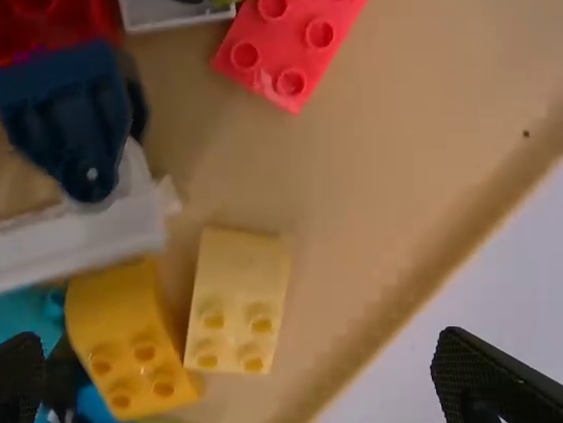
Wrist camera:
A gripper closing on the pale yellow square plastic block @ column 242, row 274 needs an opening of about 1.2 inches.
